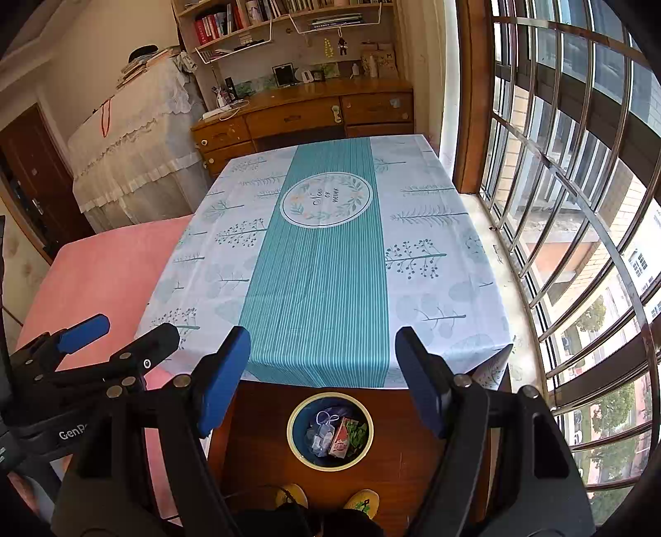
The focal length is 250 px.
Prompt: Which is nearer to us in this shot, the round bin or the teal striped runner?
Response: teal striped runner

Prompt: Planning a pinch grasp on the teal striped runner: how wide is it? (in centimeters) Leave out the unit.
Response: 22.5

